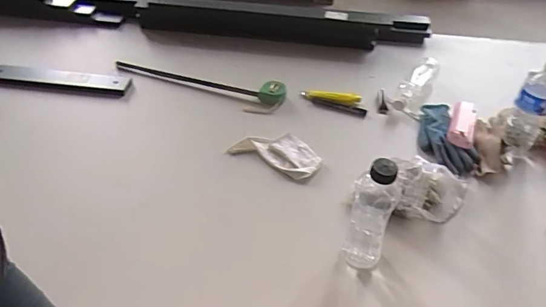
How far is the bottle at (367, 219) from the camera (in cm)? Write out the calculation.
Endpoints: (384, 157), (361, 269)
Actual size ≈ 18.6 cm
Apparent size = √((384 - 361)² + (269 - 157)²) = 114 px
Focal length ≈ 450 px
Depth = focal length · actual size / apparent size = 450 · 18.6 / 114 = 73.4 cm
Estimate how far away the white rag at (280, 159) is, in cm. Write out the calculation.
Endpoints: (241, 139), (318, 169)
Actual size ≈ 18.4 cm
Apparent size = √((318 - 241)² + (169 - 139)²) = 83 px
Depth = focal length · actual size / apparent size = 450 · 18.4 / 83 = 99.8 cm
